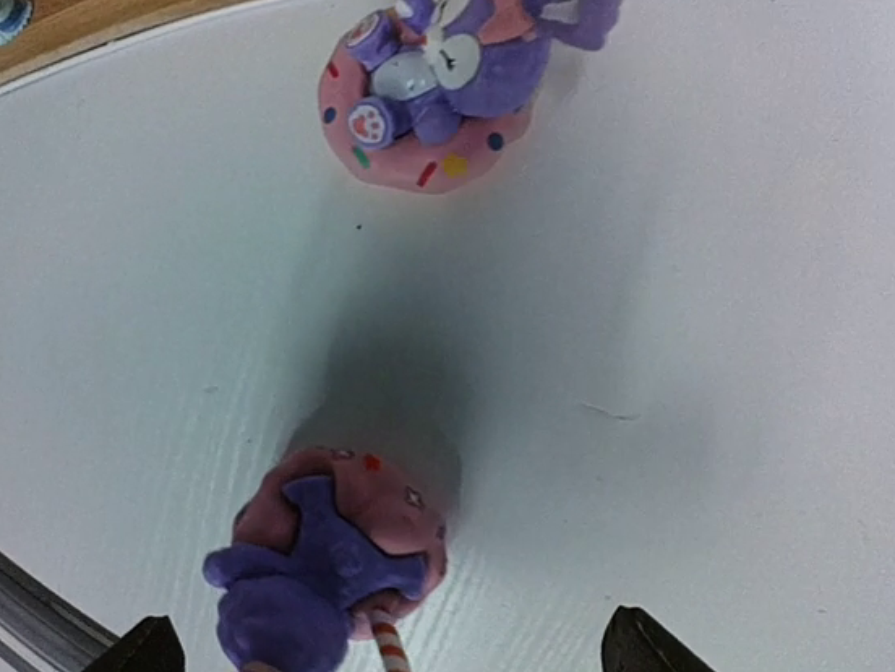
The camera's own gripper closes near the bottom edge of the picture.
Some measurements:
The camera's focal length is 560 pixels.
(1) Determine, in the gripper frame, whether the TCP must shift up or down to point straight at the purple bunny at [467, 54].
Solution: up
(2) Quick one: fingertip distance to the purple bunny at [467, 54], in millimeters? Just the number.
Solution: 126
